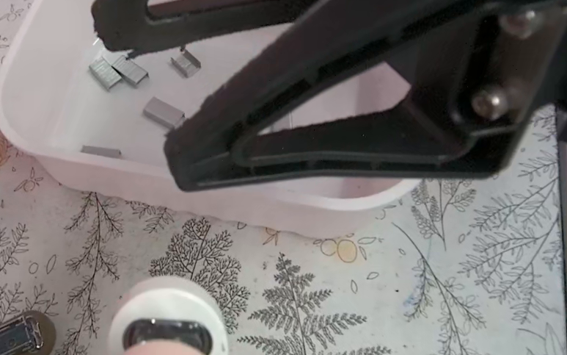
- the spot at [538, 18] compared to the spot at [110, 253], nearer: The spot at [538, 18].
- depth at the spot at [73, 101]: 33.1 cm.
- the spot at [69, 187] depth: 30.0 cm.
- distance camera to the spot at [389, 263]: 30.4 cm.
